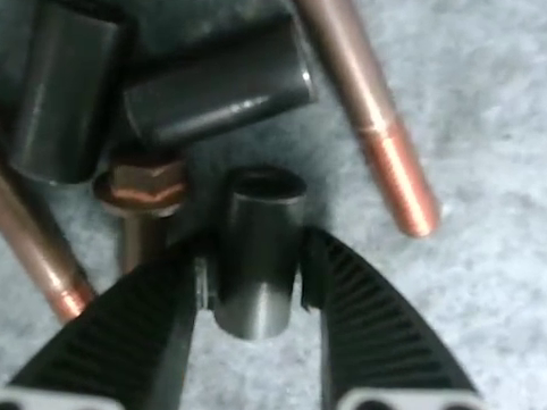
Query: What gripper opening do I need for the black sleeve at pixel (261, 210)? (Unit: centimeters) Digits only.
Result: 2.1
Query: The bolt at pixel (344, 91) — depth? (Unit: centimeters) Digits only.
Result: 11.5
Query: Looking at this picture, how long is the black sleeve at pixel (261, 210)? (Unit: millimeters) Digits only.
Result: 42
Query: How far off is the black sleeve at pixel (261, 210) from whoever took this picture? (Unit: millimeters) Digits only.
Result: 113
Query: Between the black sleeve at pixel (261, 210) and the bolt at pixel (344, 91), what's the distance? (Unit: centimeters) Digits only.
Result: 3.3
